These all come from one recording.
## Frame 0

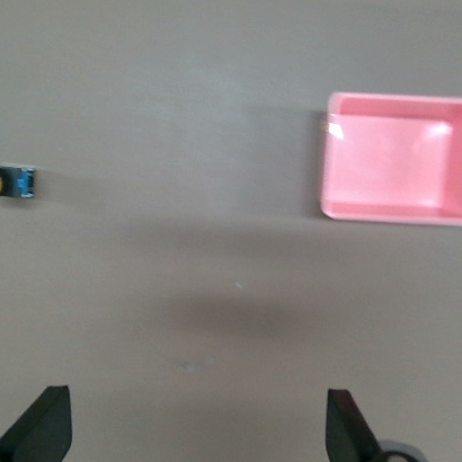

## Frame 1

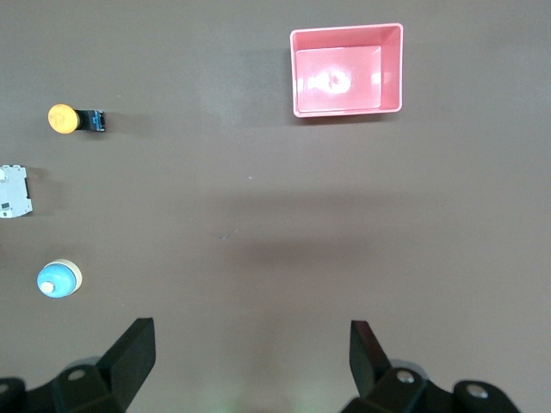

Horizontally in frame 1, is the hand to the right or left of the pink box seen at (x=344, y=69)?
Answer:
left
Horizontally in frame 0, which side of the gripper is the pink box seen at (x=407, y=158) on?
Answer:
right
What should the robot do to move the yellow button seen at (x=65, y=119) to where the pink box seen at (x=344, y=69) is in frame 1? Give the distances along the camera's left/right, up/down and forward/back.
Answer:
right: 15.2 inches; up: 3.5 inches; forward: 2.0 inches
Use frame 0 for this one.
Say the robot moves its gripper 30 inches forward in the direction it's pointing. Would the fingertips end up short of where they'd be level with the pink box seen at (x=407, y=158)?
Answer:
no
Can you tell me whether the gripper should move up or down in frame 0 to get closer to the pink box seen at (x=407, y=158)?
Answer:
up
